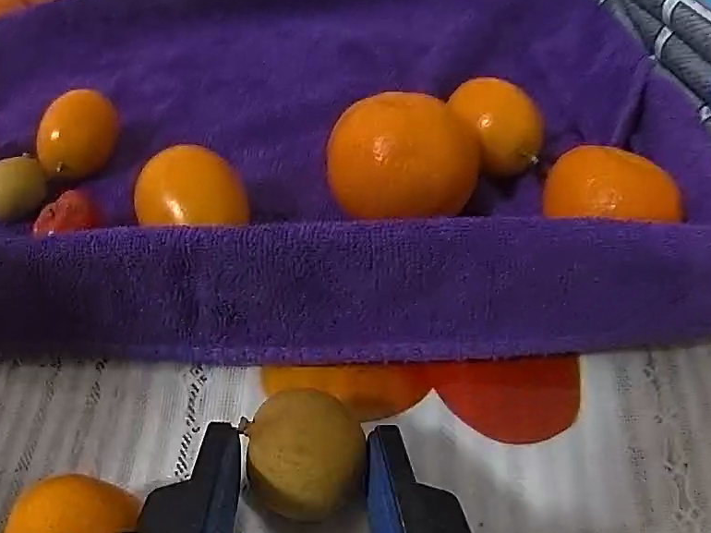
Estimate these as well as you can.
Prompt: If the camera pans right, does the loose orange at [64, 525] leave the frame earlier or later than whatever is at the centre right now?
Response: earlier

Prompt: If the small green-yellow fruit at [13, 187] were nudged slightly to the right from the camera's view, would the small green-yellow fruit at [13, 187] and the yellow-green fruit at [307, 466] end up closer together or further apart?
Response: closer together

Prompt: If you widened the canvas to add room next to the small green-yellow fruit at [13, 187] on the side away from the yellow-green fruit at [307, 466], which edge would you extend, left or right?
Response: left

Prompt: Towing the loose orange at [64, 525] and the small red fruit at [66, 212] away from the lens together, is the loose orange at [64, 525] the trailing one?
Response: yes

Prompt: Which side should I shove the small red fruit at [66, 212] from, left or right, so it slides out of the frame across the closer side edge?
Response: right

